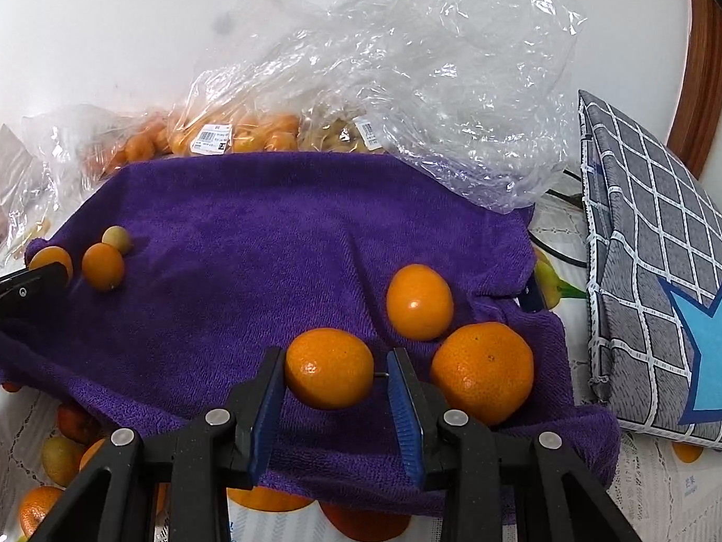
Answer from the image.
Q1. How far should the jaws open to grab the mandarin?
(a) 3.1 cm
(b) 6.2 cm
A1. a

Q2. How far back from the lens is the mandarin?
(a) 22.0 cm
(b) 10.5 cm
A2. b

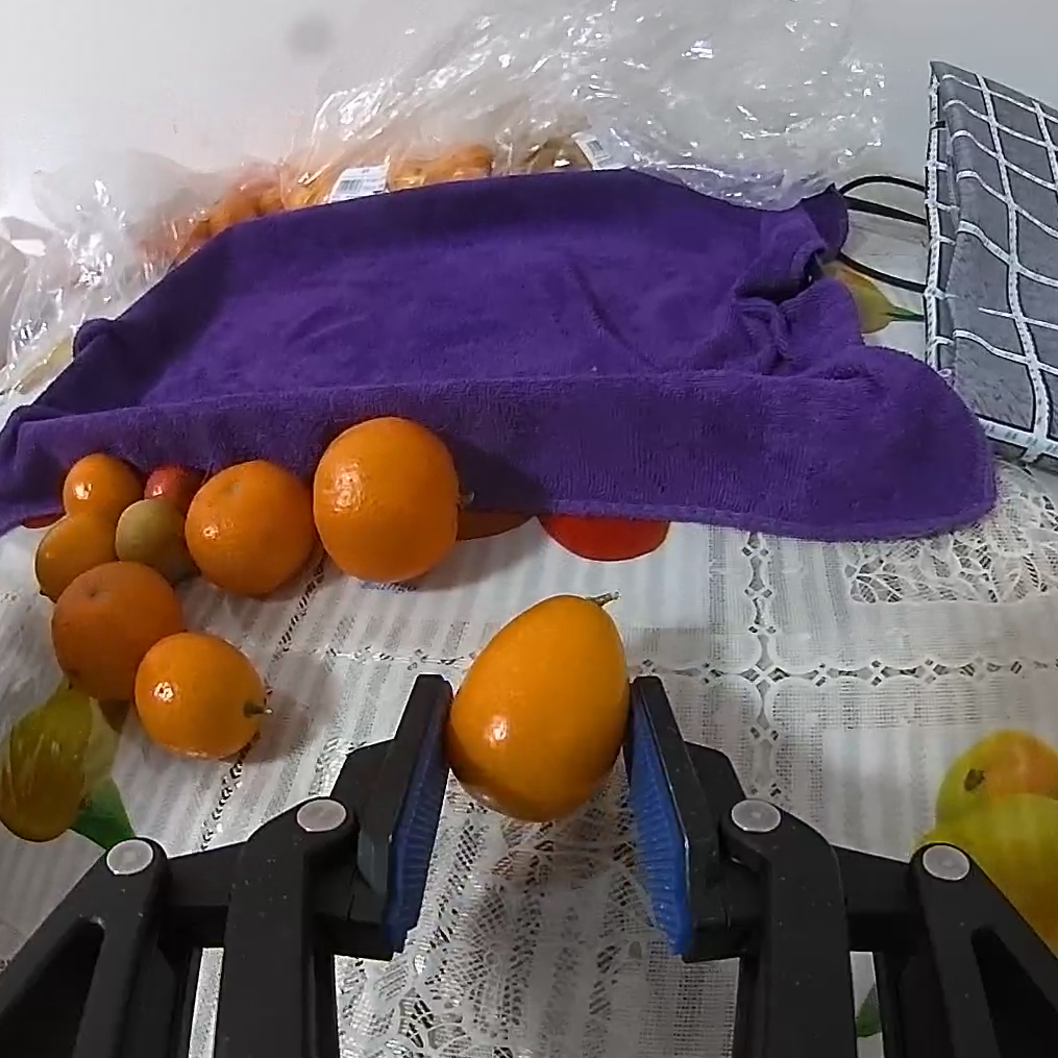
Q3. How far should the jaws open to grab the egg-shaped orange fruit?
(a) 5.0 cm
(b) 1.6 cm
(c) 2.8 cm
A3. c

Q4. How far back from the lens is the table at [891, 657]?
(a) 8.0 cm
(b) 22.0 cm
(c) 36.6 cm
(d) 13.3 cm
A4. d

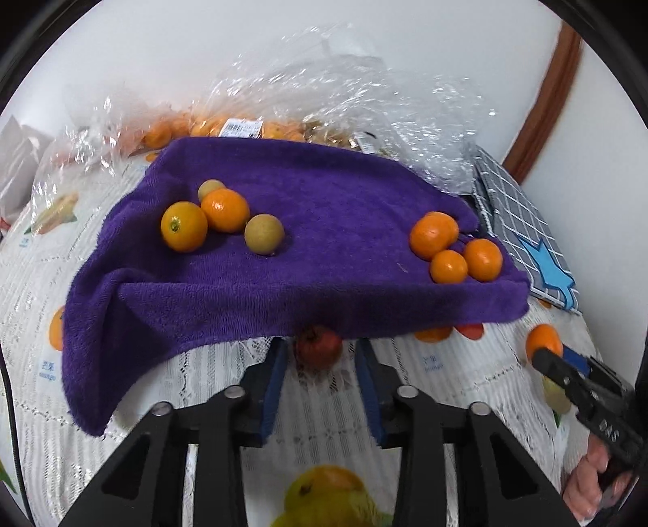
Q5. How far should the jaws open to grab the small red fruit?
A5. 2.5 cm

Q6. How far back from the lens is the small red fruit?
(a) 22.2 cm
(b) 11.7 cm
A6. b

